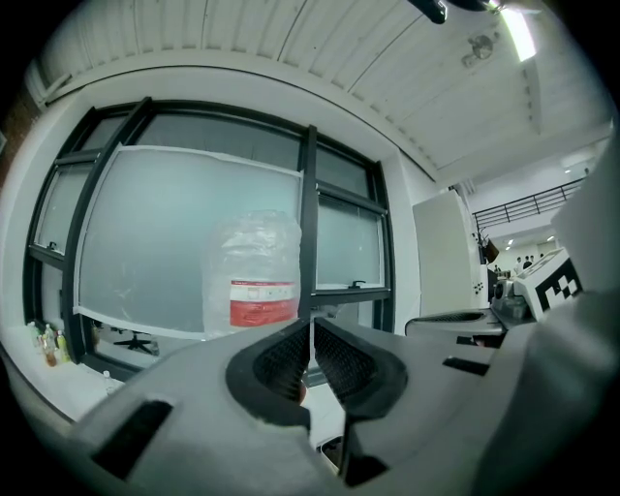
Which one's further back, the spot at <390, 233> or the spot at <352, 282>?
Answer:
spot at <390, 233>
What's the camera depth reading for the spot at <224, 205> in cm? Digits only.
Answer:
81.7
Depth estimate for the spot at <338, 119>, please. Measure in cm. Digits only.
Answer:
106.8
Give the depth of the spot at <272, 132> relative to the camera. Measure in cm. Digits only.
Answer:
114.1
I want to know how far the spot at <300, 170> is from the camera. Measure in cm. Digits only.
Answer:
115.0
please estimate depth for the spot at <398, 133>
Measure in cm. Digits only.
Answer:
129.7
